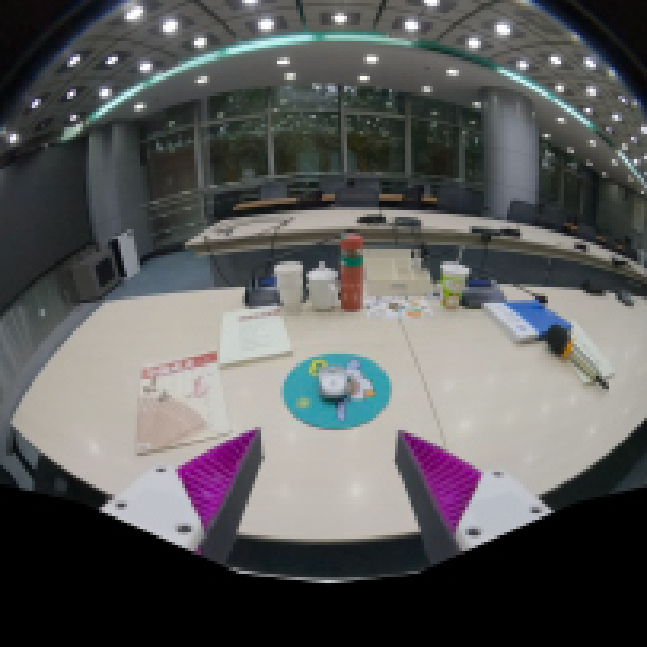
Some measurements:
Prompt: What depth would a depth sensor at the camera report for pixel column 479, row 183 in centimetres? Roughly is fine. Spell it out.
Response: Four hundred seventy-six centimetres

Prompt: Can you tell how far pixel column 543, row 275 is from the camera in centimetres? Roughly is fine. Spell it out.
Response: Two hundred seventy-seven centimetres

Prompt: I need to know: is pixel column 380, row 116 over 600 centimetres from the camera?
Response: Nope

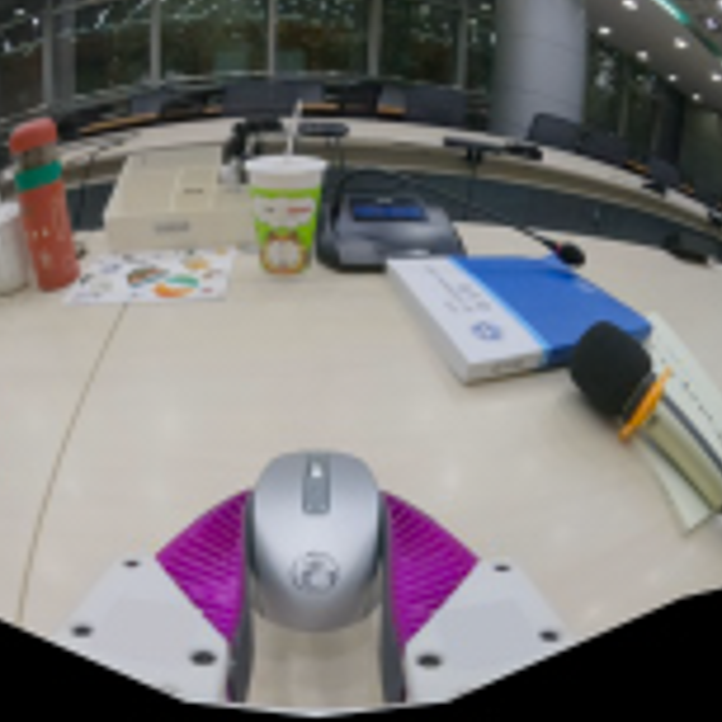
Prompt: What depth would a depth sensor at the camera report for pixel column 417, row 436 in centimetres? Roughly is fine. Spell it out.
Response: Thirty-one centimetres

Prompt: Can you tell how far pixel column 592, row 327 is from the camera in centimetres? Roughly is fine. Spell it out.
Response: Thirty-three centimetres

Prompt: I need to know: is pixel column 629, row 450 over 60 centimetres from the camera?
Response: Nope

